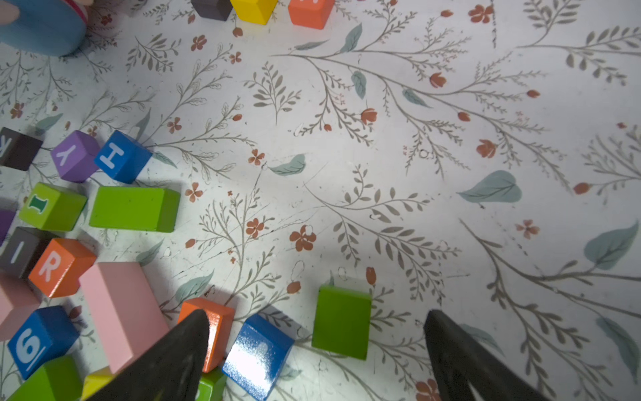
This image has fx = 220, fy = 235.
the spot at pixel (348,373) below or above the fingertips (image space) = below
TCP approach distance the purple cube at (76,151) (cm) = 12
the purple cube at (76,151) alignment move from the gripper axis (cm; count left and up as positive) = (+20, +4)
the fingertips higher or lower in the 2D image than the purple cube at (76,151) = lower
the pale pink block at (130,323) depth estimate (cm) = 13
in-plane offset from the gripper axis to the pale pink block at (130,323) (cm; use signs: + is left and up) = (+11, -3)
